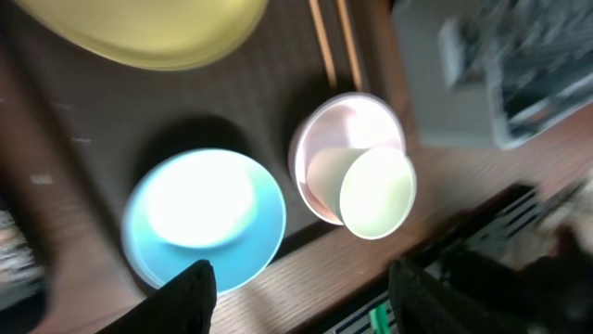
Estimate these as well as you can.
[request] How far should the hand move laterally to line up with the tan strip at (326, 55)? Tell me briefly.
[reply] 2.8 cm right.
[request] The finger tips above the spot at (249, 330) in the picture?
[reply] Yes.
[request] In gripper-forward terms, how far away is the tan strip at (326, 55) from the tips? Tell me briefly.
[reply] Looks like 24.6 cm.
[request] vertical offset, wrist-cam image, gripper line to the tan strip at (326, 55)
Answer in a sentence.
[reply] Moving 4.1 cm up aligns it.
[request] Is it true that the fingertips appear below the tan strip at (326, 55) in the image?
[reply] Yes.
